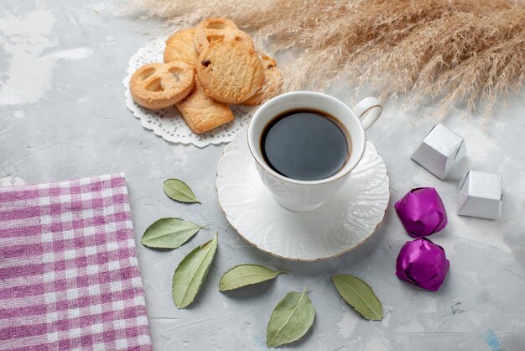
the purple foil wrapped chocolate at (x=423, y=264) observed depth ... 27.9 inches
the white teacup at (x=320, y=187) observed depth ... 26.6 inches
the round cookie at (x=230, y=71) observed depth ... 31.1 inches
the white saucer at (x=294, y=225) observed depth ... 28.5 inches
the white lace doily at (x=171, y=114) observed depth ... 31.7 inches
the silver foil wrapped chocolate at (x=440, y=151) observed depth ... 29.8 inches
